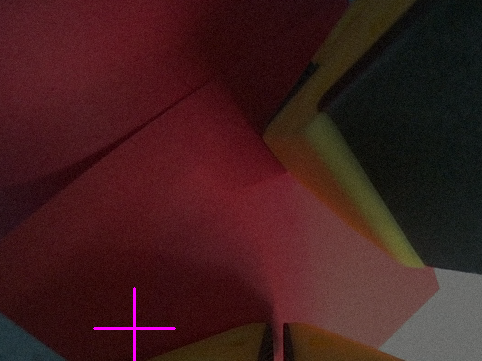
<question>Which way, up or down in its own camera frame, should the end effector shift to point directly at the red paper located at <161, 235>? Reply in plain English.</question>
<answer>To point straight at the red paper located at <161, 235>, the robot's hand shifts in its camera picture up.</answer>
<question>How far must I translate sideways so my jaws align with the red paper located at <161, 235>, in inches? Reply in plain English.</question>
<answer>Compared with the fingertips, the red paper located at <161, 235> sits off to the side by 1 inch to the left.</answer>
